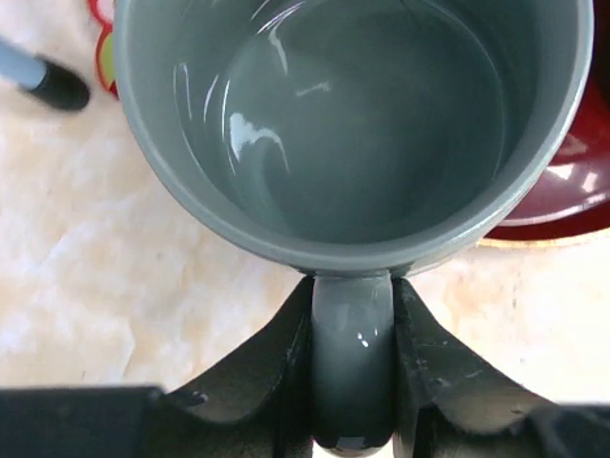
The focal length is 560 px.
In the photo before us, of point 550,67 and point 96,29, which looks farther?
point 96,29

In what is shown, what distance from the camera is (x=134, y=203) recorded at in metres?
0.266

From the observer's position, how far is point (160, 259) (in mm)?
267

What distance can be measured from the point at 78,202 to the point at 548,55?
0.715 feet

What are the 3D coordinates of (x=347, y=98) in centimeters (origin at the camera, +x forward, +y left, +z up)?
(14.6, -1.1, 3.4)

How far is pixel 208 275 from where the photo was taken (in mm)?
268

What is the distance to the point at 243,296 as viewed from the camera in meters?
0.268

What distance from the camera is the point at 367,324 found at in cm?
11.0

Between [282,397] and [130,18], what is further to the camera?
[130,18]

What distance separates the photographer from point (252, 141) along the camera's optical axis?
5.78 inches

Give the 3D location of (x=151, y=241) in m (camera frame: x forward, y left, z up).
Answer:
(0.266, 0.070, -0.006)

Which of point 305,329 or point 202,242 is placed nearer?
point 305,329

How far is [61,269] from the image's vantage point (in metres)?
0.265

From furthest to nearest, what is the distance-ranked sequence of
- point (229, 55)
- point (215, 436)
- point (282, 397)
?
point (229, 55) > point (282, 397) > point (215, 436)

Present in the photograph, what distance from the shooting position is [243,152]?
0.146 metres

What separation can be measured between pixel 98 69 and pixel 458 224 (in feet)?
0.661

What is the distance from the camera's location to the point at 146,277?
0.266 meters

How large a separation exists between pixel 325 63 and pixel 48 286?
0.182 metres

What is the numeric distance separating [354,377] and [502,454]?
0.214 feet

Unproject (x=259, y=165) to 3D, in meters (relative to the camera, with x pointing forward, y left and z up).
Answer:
(0.147, 0.011, 0.016)

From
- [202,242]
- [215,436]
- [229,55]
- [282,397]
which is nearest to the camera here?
[215,436]

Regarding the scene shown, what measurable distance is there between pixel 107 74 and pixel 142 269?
88 mm
